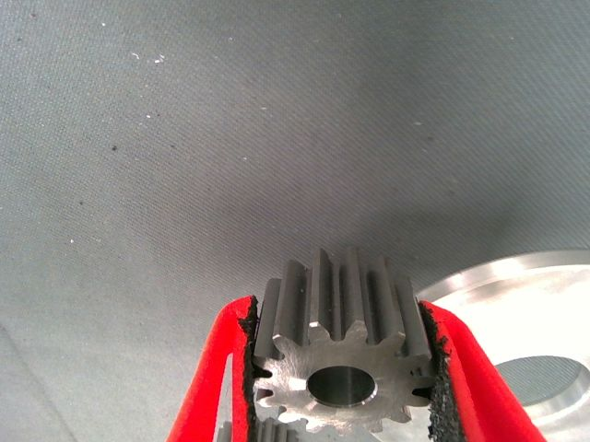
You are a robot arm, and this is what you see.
Give a pixel on a silvery planetary gear, and its distance along the optical axis in centimeters. If something is missing from the image, reply "NOT_FOUND". (343,355), 7.5 centimeters
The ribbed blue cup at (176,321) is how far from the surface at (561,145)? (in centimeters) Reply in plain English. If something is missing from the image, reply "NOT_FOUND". NOT_FOUND
Depth reading at the surface at (60,308)? (in centimeters) Reply in plain English. 13.9 centimeters from the camera.
Range to the surface at (332,140)? (in centimeters) Reply in plain English. Somewhere near 9.8 centimeters.
